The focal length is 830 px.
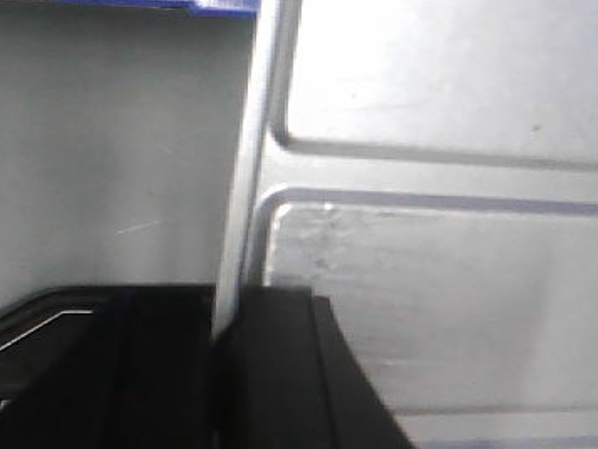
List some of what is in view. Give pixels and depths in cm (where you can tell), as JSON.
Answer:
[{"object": "tray", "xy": [523, 141], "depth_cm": 15.5}, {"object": "dark square plate", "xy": [5, 361]}]

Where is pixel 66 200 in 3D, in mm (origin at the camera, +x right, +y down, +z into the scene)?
(-282, -29, 982)

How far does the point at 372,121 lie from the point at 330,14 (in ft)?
0.065

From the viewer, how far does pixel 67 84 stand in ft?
3.122

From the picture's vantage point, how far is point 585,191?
165mm

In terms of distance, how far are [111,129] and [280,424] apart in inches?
36.30

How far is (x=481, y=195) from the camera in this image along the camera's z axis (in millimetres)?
158

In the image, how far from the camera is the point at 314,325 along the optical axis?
11.7 centimetres

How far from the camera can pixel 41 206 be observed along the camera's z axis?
38.26 inches

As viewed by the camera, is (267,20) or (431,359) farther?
(431,359)

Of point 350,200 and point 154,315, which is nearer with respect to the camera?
point 154,315

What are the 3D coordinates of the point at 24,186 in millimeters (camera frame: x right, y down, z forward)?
(-328, -44, 961)

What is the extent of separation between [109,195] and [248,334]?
0.914 m

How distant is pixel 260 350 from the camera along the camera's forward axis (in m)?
0.107

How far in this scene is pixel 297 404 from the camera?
0.317ft

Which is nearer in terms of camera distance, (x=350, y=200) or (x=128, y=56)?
(x=350, y=200)

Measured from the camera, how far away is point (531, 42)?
14.9cm

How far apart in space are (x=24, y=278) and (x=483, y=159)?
919 millimetres
